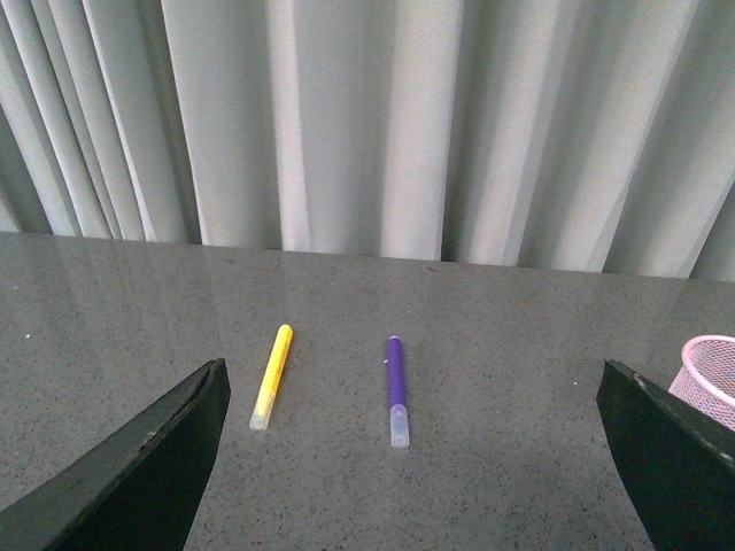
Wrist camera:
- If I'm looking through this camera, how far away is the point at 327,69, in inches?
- It's roughly 21.5 inches from the lens.
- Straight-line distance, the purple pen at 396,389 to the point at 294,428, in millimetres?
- About 101 millimetres.
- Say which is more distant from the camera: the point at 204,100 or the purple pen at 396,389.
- The point at 204,100 lies farther out.
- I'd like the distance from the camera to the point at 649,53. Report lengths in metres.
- Close to 0.504 metres.
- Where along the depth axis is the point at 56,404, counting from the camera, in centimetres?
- 41.0 centimetres, roughly.
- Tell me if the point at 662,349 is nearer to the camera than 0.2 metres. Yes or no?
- No.
